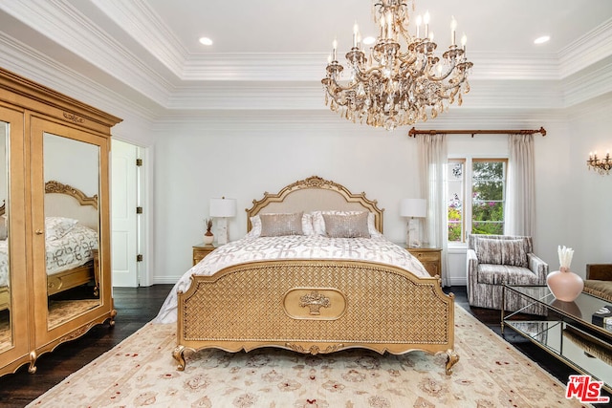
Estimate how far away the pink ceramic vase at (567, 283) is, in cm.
268.6
